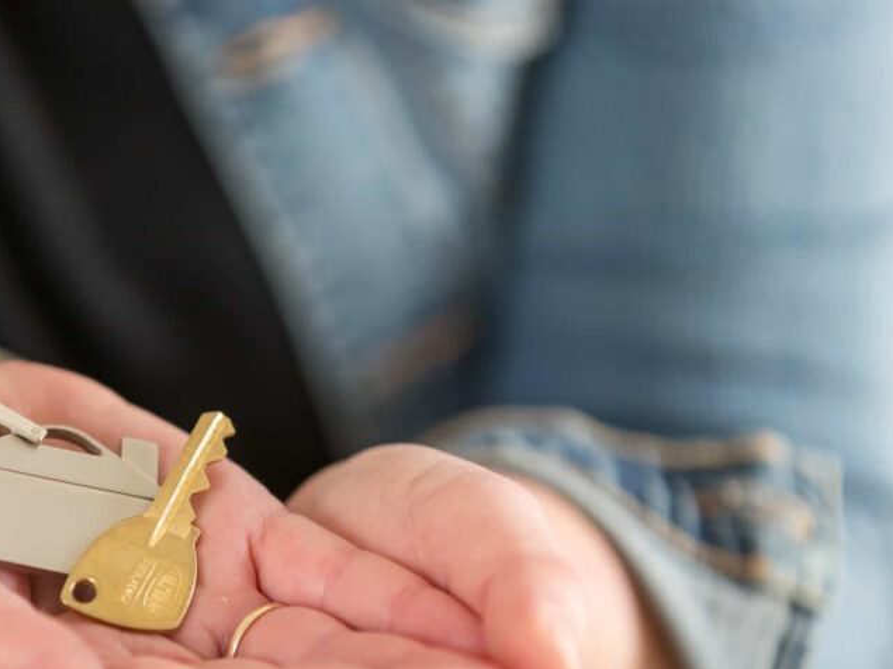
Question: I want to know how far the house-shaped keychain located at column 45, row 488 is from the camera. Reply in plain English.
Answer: Estimated at 52.2 centimetres.

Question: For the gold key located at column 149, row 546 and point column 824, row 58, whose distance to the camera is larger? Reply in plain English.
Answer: Farther: point column 824, row 58

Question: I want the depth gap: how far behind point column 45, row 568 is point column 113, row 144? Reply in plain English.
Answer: by 25.9 centimetres

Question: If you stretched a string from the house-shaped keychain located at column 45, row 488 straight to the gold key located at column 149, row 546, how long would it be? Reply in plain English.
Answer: About 2.8 centimetres, straight-line.

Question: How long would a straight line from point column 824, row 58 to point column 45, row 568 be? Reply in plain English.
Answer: Best guess: 37.5 centimetres.

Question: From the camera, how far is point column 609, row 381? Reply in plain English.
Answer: It's 76.8 centimetres away.

